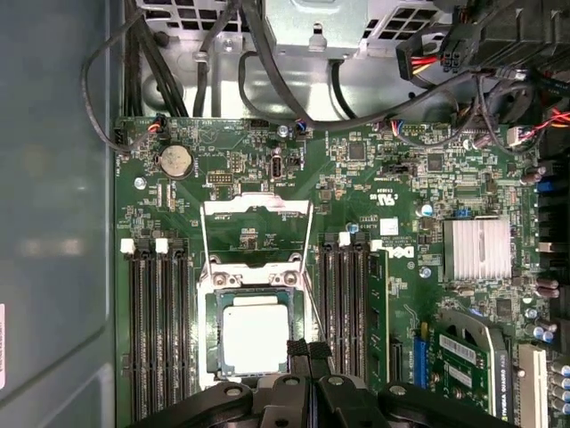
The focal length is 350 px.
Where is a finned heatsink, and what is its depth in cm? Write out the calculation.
Pixel: (477, 244)
Endpoints: (445, 250), (509, 248)
Apparent size = √((509 − 445)² + (250 − 248)²) = 64 px
Actual size ≈ 4.7 cm
Depth = focal length × actual size ÷ apparent size = 350 × 4.7 ÷ 64 = 25.7 cm
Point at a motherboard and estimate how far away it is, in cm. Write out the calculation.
Pixel: (264, 235)
Endpoints: (116, 272), (540, 272)
Apparent size = 540 − 116 = 424 px
Actual size ≈ 30.1 cm
Depth = focal length × actual size ÷ apparent size = 350 × 30.1 ÷ 424 = 24.8 cm
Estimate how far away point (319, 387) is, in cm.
10.7
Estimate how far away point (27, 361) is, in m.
0.14
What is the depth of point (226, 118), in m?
0.24
